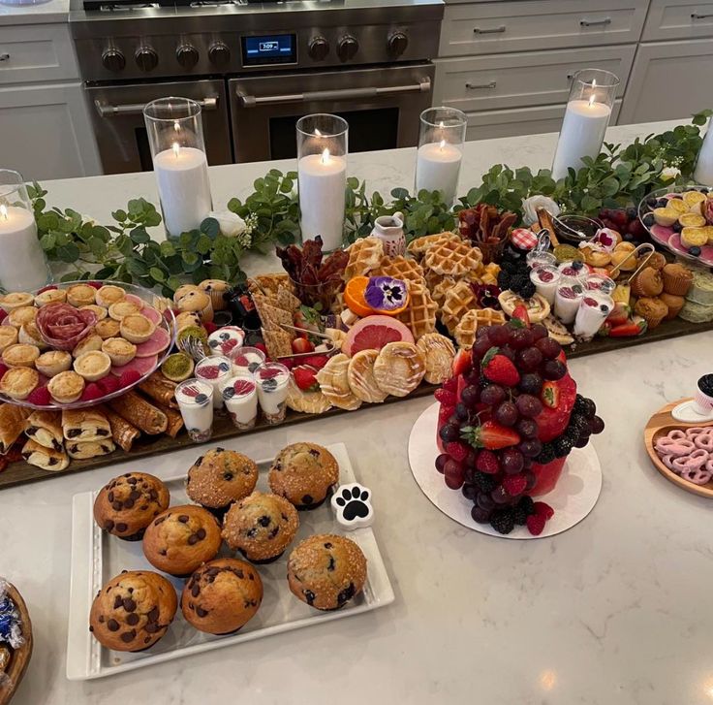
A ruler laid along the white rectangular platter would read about 34 centimeters.
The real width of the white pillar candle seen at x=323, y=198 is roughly 7 centimeters.
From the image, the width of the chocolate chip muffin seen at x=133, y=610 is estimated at 8 centimeters.
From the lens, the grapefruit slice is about 132 centimeters away.
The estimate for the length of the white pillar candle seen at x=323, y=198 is 14 centimeters.
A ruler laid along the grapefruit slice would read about 8 centimeters.
